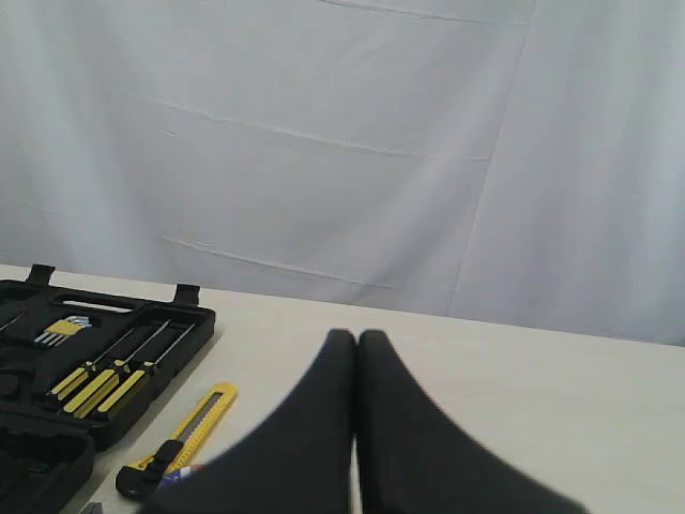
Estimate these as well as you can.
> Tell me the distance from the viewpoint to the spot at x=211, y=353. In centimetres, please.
57.1 centimetres
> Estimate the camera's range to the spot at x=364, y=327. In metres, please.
0.657 metres
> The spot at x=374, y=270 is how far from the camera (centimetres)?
111.3 centimetres
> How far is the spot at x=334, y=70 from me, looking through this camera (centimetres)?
95.9 centimetres
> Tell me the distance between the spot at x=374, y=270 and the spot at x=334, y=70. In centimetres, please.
41.2 centimetres
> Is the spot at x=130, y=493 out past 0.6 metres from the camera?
No
